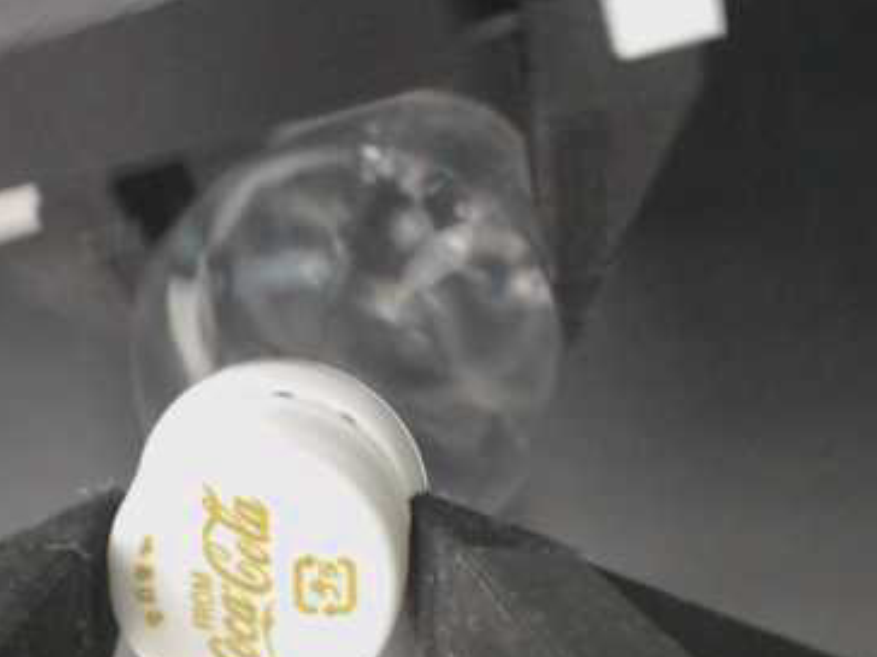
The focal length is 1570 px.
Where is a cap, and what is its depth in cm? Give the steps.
Pixel: (263, 571)
Endpoints: (118, 509), (406, 564)
Apparent size = sqrt((406 - 118)^2 + (564 - 509)^2) = 293 px
True size ≈ 2.9 cm
Depth = focal length * true size / apparent size = 1570 * 2.9 / 293 = 15.5 cm
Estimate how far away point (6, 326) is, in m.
0.362
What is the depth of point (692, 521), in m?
0.344
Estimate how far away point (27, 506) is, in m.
0.377
